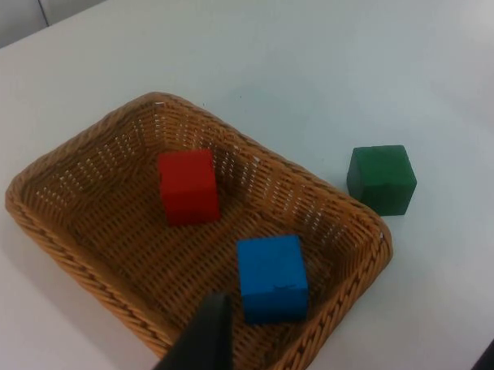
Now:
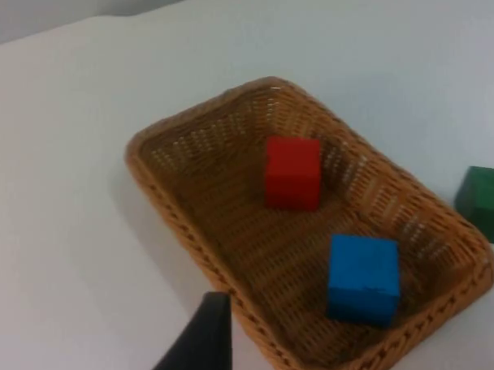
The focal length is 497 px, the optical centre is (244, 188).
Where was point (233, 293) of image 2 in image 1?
[145, 326]
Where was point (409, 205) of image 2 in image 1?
[305, 197]
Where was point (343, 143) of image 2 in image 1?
[234, 147]
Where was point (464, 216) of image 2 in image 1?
[355, 197]
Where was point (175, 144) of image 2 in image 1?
[61, 179]
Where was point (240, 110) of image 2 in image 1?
[125, 132]
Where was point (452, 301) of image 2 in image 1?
[356, 281]
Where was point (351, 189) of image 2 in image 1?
[250, 191]
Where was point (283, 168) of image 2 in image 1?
[178, 184]
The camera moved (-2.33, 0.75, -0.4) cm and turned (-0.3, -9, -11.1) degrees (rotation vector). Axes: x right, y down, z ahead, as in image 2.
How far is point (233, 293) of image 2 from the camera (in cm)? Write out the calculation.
In image 1: (145, 326)
Lens distortion: small
With the camera's turn undone = (145, 326) rotated by (0.3, 9, 11.1) degrees = (200, 306)
Shift in x = 200 − 233 = -33 px
Pixels from centre = 200 − 244 = -44 px
Depth = (focal length × move right − pixels from centre × move ahead) / shift = (497 × (-2.33) − (-44) × (-0.4)) / (-33) = (-1158.01 − 17.6) / (-33) = -1175.61 / (-33) = 35.6 cm
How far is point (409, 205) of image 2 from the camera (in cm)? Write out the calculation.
In image 1: (305, 197)
Lens distortion: small
With the camera's turn undone = (305, 197) rotated by (0.3, 9, 11.1) degrees = (383, 214)
Shift in x = 383 − 409 = -26 px
Pixels from centre = 383 − 244 = 139 px
Depth = (focal length × move right − pixels from centre × move ahead) / shift = (497 × (-2.33) − 139 × (-0.4)) / (-26) = (-1158.01 − (-55.6)) / (-26) = -1102.41 / (-26) = 42.4 cm
